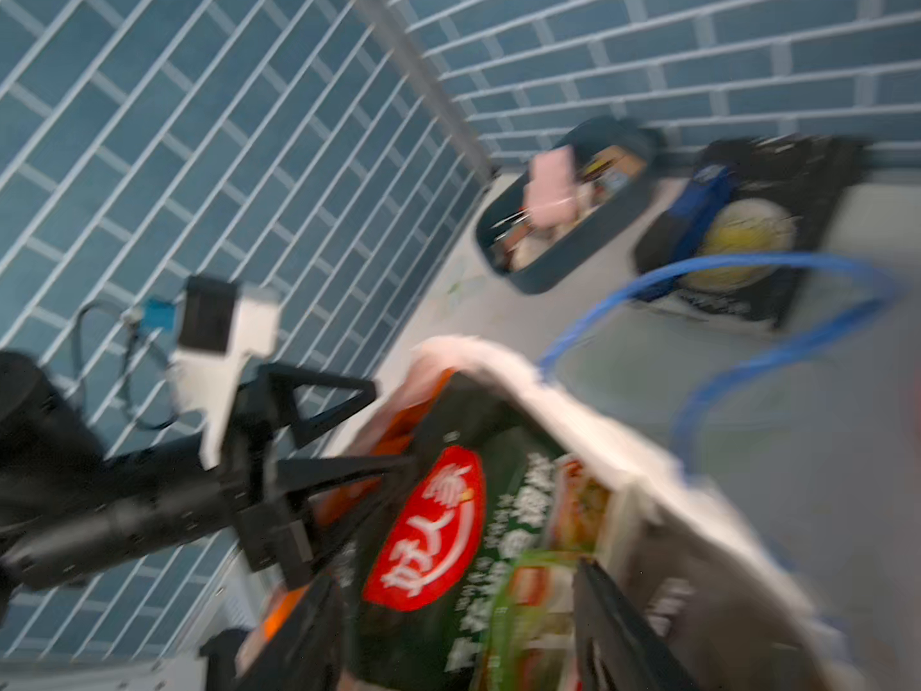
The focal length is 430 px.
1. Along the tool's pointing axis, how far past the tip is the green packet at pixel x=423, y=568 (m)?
Still 0.126 metres.
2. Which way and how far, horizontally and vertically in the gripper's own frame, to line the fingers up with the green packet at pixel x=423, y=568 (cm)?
You'd move 1.8 centimetres left and 16.3 centimetres down.
